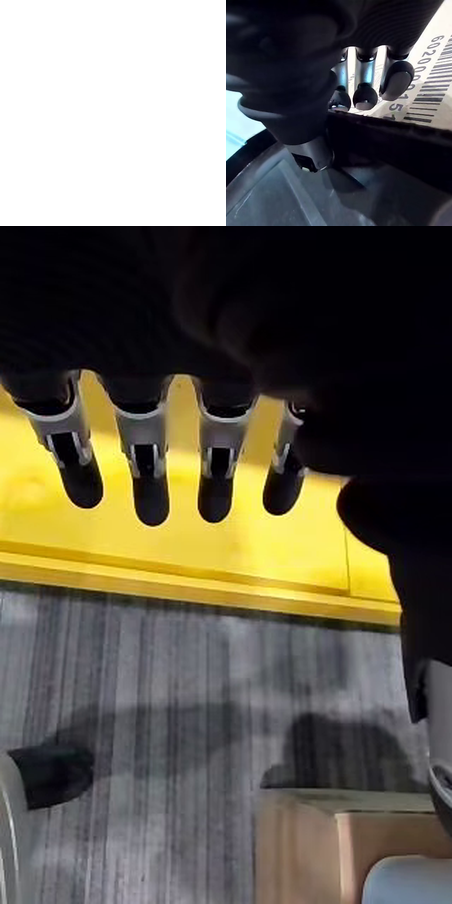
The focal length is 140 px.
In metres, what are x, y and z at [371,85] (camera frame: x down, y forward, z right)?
(-0.024, 0.122, 0.028)

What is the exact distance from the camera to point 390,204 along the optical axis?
70 mm

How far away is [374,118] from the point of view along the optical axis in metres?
0.092

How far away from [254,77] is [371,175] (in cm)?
7.6

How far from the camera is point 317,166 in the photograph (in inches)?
3.32

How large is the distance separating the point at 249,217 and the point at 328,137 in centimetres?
10.6

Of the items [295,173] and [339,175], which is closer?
[339,175]

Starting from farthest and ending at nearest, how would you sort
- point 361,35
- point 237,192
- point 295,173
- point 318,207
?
point 237,192
point 295,173
point 318,207
point 361,35

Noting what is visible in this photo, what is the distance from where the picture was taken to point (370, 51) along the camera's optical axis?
9.6 centimetres

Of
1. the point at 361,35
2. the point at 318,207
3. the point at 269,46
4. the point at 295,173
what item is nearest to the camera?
the point at 269,46

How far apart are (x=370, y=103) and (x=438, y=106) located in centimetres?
4.7

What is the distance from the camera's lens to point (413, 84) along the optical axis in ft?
0.406

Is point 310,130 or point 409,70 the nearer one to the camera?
point 310,130

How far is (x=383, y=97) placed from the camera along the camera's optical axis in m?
0.115

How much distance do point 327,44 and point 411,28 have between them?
41 millimetres

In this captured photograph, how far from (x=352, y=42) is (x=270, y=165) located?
150mm

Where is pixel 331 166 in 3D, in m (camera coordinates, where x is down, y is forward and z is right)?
(0.035, 0.092, -0.005)

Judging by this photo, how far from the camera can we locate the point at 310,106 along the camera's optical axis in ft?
0.200

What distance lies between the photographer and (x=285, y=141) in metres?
0.070

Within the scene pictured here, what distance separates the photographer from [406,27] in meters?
0.063

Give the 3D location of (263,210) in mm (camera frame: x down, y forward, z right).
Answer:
(79, 115, -60)

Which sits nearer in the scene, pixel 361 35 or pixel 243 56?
pixel 243 56
